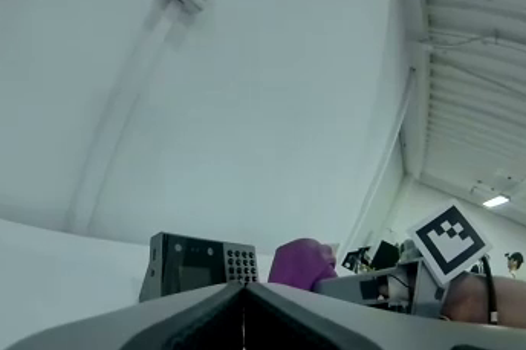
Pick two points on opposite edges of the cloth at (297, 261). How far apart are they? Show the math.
Physical size ~ 8.2 cm
Endpoints: (274, 257), (337, 270)
Size in pixels = sqrt((337 - 274)**2 + (270 - 257)**2) = 64 px
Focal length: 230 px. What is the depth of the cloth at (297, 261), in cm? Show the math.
Distance from the camera = focal length * physical size / size in pixels = 230 * 8.2 / 64 = 29.5 cm
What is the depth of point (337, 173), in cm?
117.9
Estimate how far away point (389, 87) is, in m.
1.431
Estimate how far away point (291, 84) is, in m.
0.663
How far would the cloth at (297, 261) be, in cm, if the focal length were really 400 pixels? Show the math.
Distance from the camera = focal length * physical size / size in pixels = 400 * 8.2 / 64 = 51.2 cm
